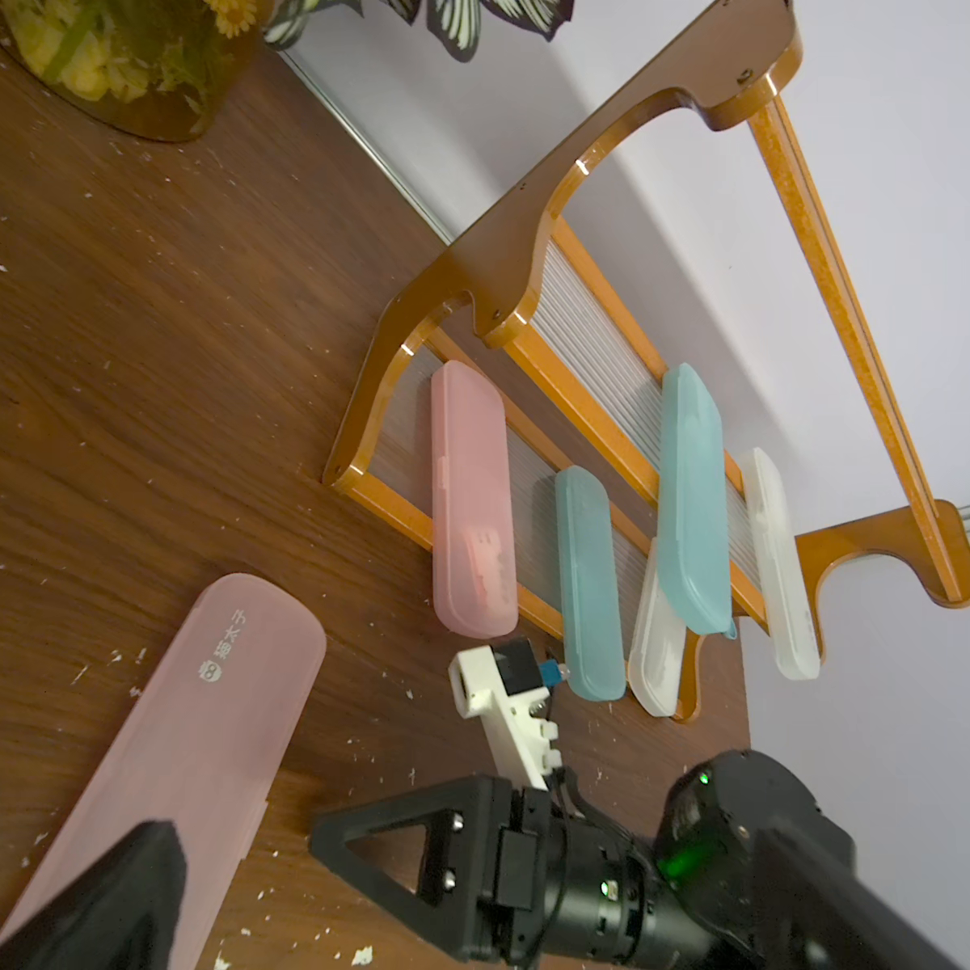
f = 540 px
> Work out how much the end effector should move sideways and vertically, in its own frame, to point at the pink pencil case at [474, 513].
left by 1 cm; down by 10 cm
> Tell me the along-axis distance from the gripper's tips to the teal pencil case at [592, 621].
36 cm
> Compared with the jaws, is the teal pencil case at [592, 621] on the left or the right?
right
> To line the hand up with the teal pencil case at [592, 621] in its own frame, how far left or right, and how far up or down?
right by 10 cm; down by 22 cm
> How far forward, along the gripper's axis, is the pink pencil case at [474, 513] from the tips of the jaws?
32 cm
